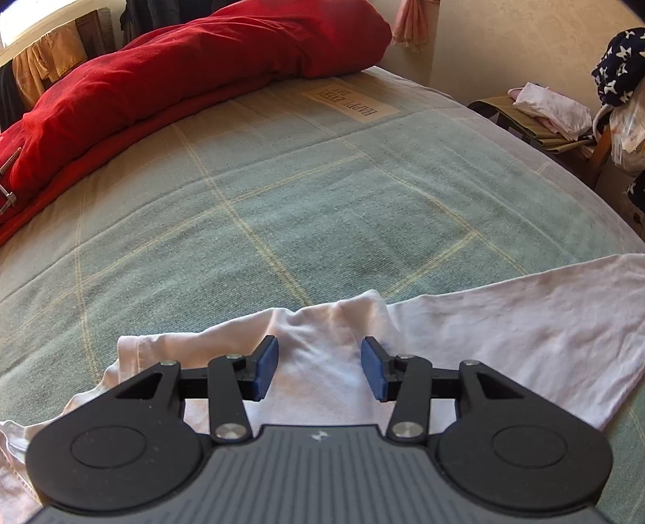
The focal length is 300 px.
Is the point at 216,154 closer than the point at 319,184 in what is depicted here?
No

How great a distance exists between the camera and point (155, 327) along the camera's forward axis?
0.598ft

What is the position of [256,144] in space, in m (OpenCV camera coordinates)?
(-0.073, -0.149, 0.323)

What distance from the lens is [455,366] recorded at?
159 millimetres

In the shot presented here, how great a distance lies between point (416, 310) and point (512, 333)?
73 mm

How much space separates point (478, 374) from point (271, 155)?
0.963ft

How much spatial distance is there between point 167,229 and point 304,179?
0.442ft

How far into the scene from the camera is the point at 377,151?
311 millimetres

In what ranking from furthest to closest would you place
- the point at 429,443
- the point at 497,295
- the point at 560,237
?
the point at 560,237
the point at 497,295
the point at 429,443

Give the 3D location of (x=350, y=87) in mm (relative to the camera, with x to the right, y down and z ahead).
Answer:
(52, -316, 442)

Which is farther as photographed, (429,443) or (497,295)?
(497,295)

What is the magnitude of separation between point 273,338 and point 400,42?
1897 millimetres

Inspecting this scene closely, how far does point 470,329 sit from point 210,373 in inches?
6.23

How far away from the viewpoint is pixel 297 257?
0.706 feet

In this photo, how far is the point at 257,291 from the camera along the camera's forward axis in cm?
19.8

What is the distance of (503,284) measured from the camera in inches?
7.78

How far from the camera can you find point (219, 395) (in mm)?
74

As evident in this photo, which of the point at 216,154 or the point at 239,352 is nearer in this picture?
the point at 239,352

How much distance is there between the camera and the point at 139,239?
0.772 feet

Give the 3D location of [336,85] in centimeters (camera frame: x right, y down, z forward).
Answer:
(3.0, -32.5, 45.2)

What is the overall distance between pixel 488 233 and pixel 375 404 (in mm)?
183

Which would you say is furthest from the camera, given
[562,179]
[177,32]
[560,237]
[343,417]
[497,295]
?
[177,32]

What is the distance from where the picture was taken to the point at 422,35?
1.235m
